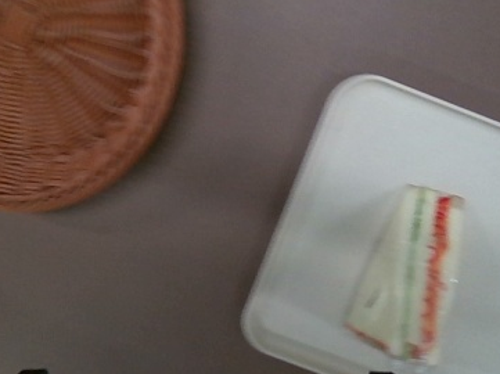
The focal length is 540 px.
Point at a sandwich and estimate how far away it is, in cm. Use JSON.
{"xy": [414, 276], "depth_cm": 43.6}
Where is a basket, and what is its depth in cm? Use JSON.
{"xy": [0, 32], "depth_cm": 44.8}
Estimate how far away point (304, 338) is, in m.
0.50
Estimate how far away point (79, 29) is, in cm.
43.9
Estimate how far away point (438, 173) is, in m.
0.45
